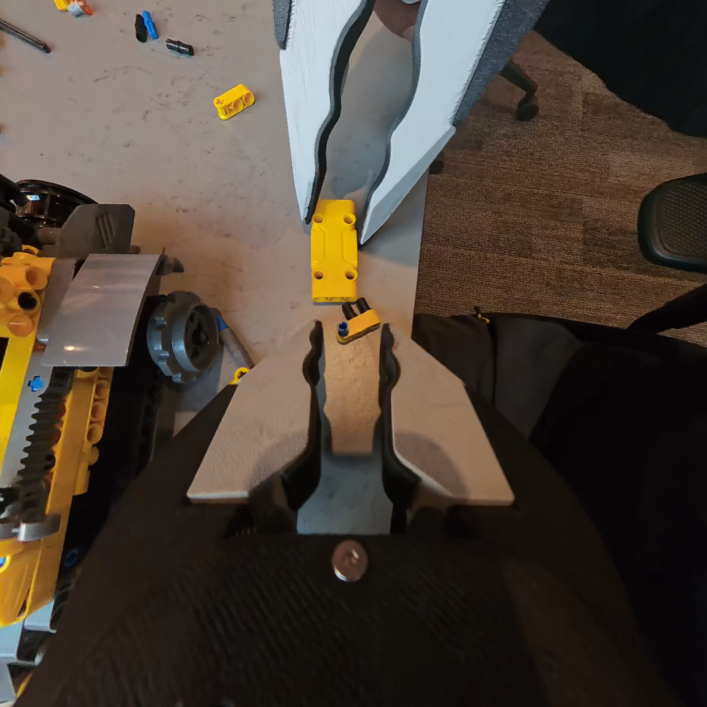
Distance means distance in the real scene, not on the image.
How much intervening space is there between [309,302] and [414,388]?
0.285 ft

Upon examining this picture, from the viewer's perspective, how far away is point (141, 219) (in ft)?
0.543

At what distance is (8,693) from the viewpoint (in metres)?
0.097

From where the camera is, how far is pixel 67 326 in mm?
90

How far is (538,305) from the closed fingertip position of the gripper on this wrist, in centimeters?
92.8

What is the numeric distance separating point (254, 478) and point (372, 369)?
0.093m

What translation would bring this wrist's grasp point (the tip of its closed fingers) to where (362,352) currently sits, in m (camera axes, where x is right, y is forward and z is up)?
(0.005, 0.001, -0.014)

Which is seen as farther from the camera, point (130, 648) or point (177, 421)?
point (177, 421)

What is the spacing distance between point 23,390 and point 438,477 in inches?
4.90

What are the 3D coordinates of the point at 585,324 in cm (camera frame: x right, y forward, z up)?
(30.5, 39.0, 3.8)

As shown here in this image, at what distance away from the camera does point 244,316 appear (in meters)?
0.156

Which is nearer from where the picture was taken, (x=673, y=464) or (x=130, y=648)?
(x=130, y=648)

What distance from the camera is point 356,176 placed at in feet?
0.573

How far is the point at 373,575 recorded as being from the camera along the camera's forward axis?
0.157ft

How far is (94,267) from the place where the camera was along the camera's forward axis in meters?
0.098

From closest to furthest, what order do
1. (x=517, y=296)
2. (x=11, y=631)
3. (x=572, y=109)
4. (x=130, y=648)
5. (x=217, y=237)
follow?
(x=130, y=648) → (x=11, y=631) → (x=217, y=237) → (x=517, y=296) → (x=572, y=109)

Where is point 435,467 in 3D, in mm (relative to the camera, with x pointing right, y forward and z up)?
(19, 69, -27)

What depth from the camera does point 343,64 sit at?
0.400 feet

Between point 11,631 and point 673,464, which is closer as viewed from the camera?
point 11,631

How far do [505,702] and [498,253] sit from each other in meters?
1.037

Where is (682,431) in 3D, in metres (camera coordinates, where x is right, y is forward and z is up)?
(0.178, 0.161, -0.042)

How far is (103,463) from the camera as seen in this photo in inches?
4.52

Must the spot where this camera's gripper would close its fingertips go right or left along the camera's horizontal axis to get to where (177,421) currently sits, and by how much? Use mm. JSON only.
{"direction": "left", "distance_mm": 85}

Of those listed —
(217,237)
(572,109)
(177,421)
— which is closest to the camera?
(177,421)

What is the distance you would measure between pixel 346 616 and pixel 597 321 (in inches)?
43.97

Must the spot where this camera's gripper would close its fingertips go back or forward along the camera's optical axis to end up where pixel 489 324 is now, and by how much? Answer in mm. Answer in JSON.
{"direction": "forward", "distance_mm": 153}
